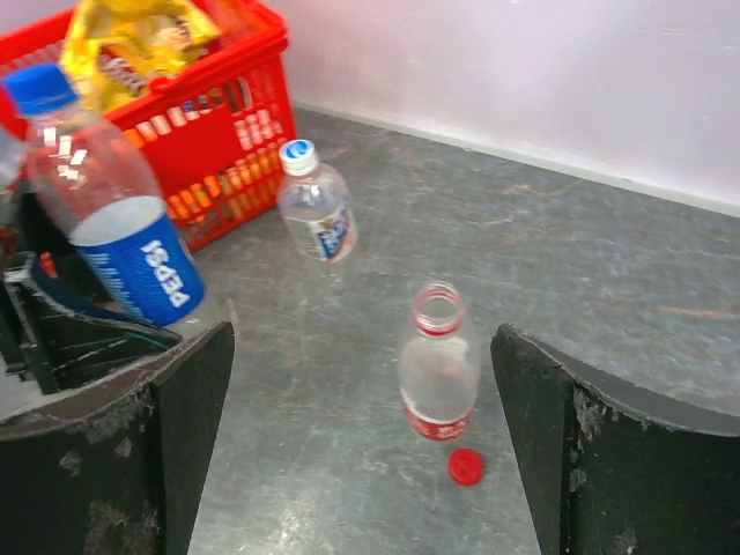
For alignment with the blue-labelled bottle near (94, 182), the direction of travel is left.
From the fingertips, the nearer of the blue cap near (39, 87) and the red cap near (466, 467) is the blue cap.
From the lens, the blue-labelled bottle near (94, 182) is about 0.264 metres away.
